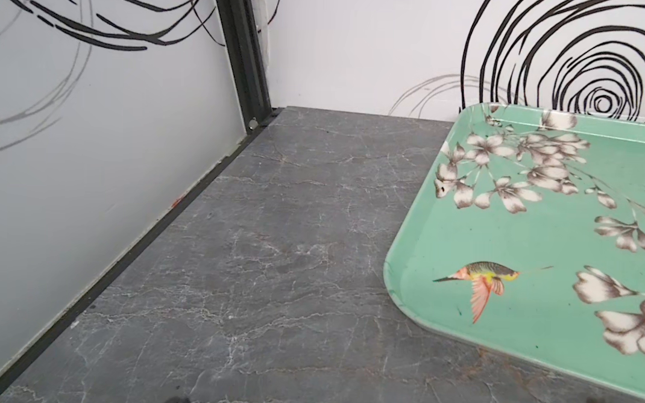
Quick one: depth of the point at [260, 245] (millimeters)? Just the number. 327
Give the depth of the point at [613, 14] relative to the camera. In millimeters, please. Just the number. 376
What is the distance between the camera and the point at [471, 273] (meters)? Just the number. 0.270
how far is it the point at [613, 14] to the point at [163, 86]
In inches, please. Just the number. 18.6
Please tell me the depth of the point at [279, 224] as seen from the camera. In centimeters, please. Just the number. 34.3
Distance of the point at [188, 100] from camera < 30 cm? No.
